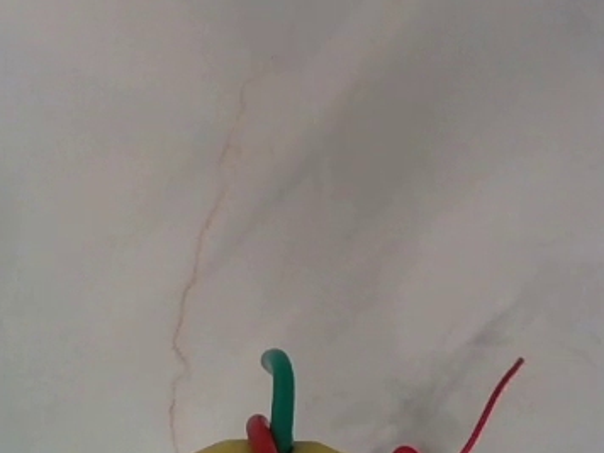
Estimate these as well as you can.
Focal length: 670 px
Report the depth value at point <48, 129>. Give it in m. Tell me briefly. Point <48, 129> lies at roughly 0.288m from the camera.
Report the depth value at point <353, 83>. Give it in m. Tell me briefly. Point <353, 83> lies at roughly 0.239m from the camera.
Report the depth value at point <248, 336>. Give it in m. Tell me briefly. Point <248, 336> lies at roughly 0.245m from the camera.
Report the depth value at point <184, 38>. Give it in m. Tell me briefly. Point <184, 38> lies at roughly 0.267m from the camera.
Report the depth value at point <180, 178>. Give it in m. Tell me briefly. Point <180, 178> lies at roughly 0.262m from the camera.
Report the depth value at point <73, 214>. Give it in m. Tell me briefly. Point <73, 214> lies at roughly 0.279m from the camera.
